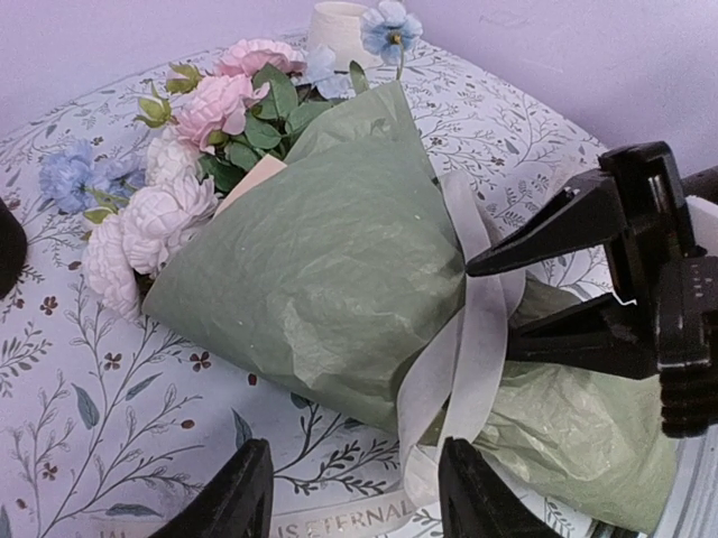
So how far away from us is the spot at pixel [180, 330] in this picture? 19.9 centimetres
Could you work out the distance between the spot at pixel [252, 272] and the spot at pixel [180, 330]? 6.6 centimetres
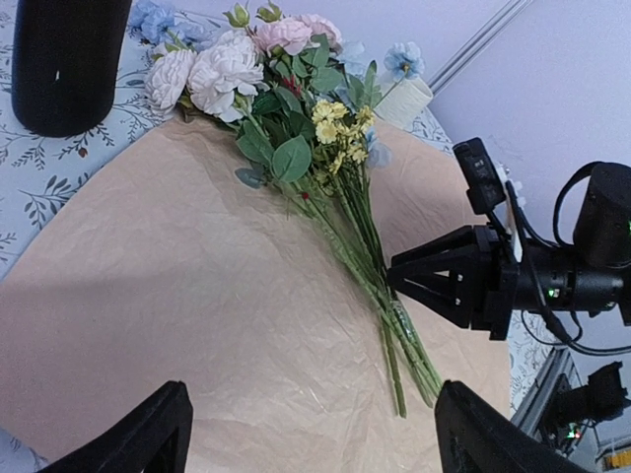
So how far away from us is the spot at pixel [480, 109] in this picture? 72.4 centimetres
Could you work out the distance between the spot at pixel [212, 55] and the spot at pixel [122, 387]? 26.7 centimetres
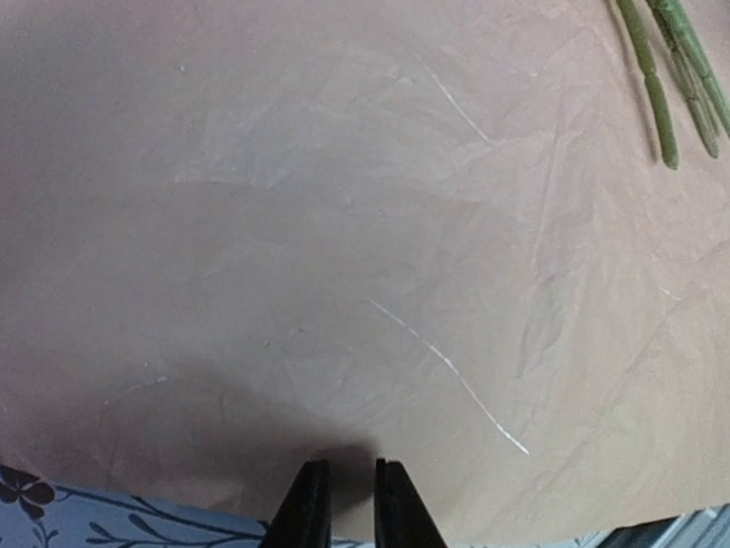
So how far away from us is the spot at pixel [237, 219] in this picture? 9.6 centimetres
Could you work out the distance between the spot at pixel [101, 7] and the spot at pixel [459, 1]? 9.9 centimetres
